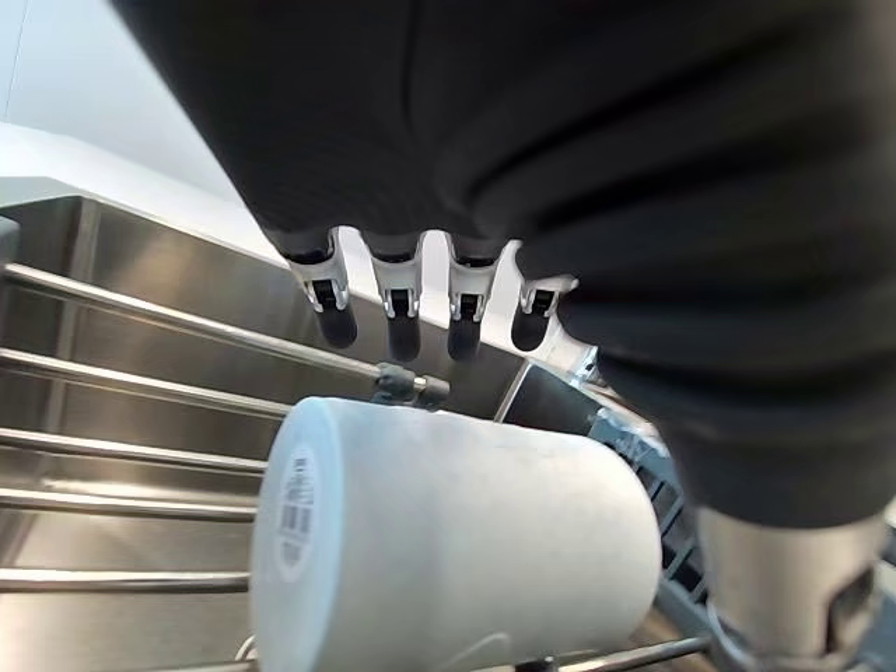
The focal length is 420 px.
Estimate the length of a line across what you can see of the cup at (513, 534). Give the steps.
Actual size ≈ 12.3 cm
Opposite edges: (254, 534), (658, 534)
Size in the image = 658 - 254 = 404 px
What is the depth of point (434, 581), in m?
0.098
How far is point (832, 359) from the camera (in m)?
0.054
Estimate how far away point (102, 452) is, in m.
0.226
